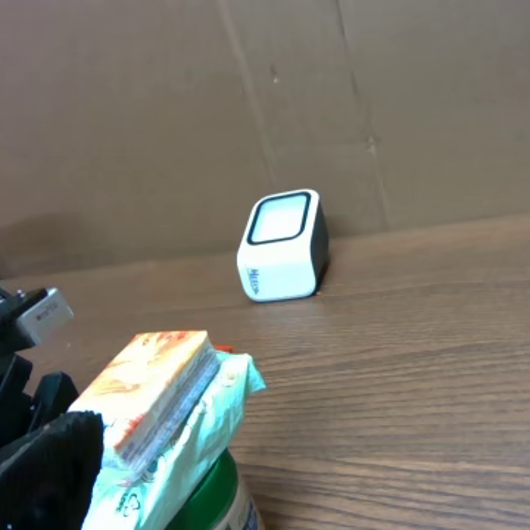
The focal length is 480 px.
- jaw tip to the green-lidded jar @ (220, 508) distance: 17.1 centimeters
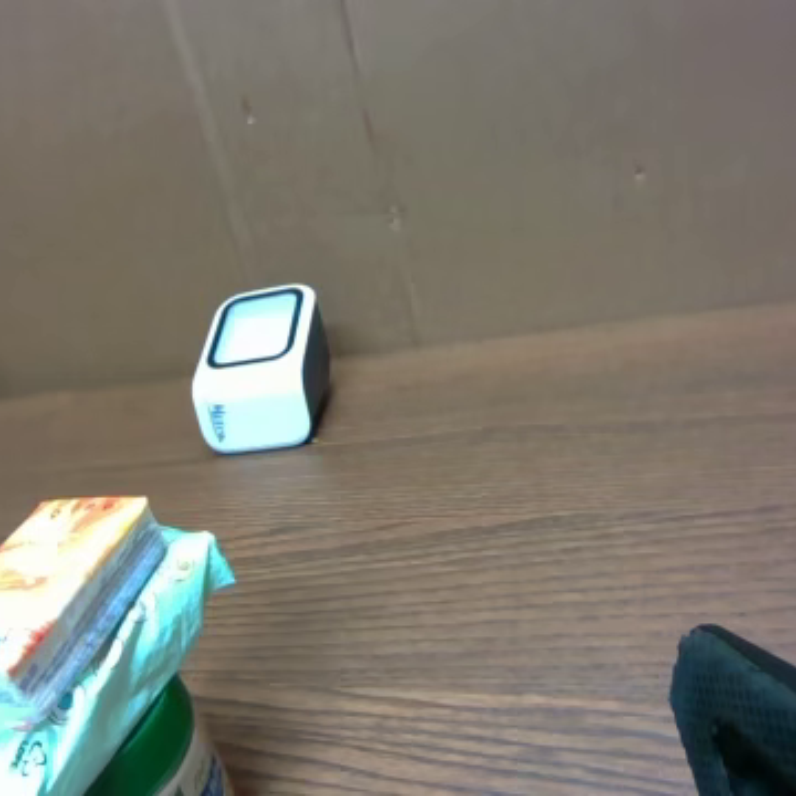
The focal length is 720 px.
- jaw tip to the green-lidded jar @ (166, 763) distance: 17.1 centimeters
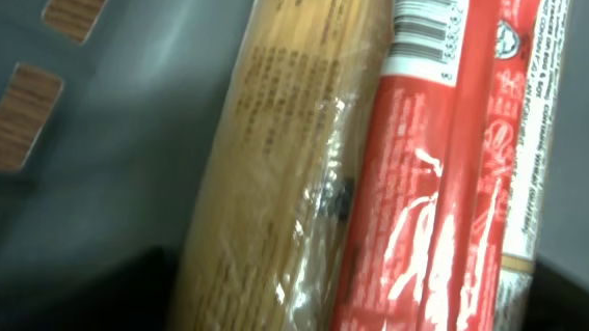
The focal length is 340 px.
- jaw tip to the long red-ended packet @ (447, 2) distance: 7.2 centimeters
